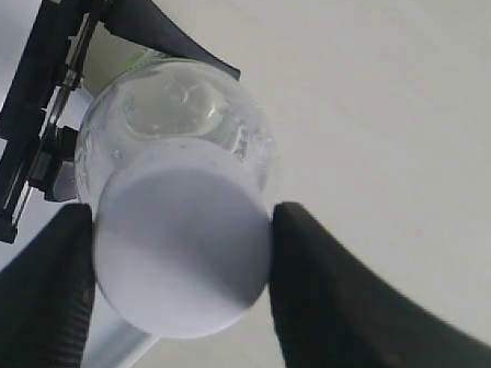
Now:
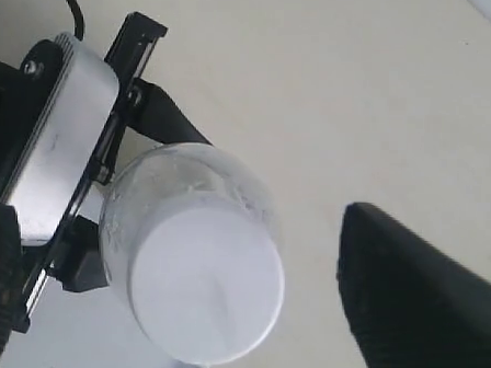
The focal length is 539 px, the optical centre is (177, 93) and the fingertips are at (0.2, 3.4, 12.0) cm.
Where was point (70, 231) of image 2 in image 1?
[52, 141]
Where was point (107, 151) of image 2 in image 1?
[77, 54]
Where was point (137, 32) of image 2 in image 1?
out of view
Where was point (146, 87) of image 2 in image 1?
out of view
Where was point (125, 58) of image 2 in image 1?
out of view
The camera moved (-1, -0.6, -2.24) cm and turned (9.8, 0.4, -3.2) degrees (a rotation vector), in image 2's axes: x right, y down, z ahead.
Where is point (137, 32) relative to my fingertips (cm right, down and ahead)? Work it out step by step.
In image 1: out of view, so can't triangulate
Depth ≈ 26.7 cm
Right of the camera = (x - centre x) · depth / focal length = (137 - 177) · 26.7 / 539 = -2.0 cm
Down from the camera = (y - centre y) · depth / focal length = (32 - 93) · 26.7 / 539 = -3.0 cm
From the fingertips = (right, down, depth) - fingertips = (-2.0, -3.0, 26.7) - (0.2, 3.4, 12.0) = (-2.2, -6.4, 14.7) cm
Between the fingers? no
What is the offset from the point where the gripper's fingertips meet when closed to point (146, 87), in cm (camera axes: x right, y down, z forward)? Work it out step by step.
In image 1: out of view, so can't triangulate
Depth ≈ 26.7 cm
Right of the camera = (x - centre x) · depth / focal length = (146 - 177) · 26.7 / 539 = -1.5 cm
Down from the camera = (y - centre y) · depth / focal length = (87 - 93) · 26.7 / 539 = -0.3 cm
From the fingertips = (right, down, depth) - fingertips = (-1.5, -0.3, 26.7) - (0.2, 3.4, 12.0) = (-1.7, -3.7, 14.7) cm
Between the fingers? no
